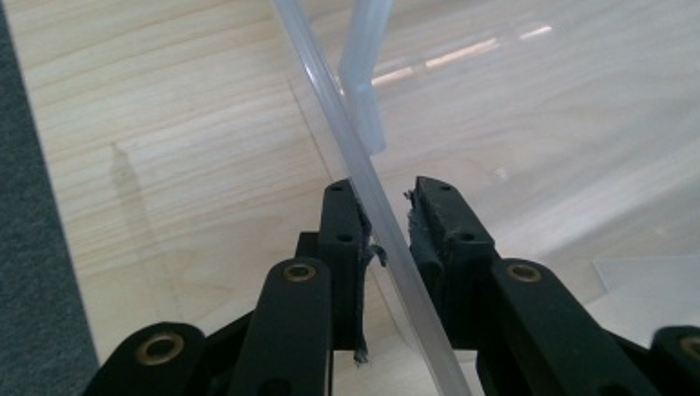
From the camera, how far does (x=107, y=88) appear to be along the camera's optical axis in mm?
183

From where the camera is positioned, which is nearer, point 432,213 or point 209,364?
point 209,364

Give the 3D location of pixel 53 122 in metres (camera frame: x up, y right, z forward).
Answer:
(0.034, -0.135, 0.179)

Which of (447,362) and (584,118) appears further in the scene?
(584,118)

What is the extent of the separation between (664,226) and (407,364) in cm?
13.9

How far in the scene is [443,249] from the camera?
84 millimetres

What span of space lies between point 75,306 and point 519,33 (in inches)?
34.20

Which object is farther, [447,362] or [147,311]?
[147,311]

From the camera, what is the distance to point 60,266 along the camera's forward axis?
0.757 m

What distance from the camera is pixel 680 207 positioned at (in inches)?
7.34

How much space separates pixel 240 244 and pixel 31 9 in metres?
0.153

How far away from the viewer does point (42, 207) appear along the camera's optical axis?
0.772 metres

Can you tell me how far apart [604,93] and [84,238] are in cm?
25.5

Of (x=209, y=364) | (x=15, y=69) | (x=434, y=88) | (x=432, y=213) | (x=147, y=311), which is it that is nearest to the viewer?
(x=209, y=364)

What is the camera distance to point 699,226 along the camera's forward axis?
0.185 m

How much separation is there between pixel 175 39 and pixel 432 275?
172mm

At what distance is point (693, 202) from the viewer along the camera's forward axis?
18.7cm

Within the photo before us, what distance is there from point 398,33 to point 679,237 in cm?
16.6

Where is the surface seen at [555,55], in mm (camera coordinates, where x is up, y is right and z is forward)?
(73, 105, 197)

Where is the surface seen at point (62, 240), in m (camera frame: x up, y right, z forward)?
(-0.083, -0.558, 0.765)

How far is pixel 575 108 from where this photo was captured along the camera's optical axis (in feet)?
0.632

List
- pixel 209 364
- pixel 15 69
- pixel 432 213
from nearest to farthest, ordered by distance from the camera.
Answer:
pixel 209 364
pixel 432 213
pixel 15 69

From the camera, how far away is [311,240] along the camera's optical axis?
89mm
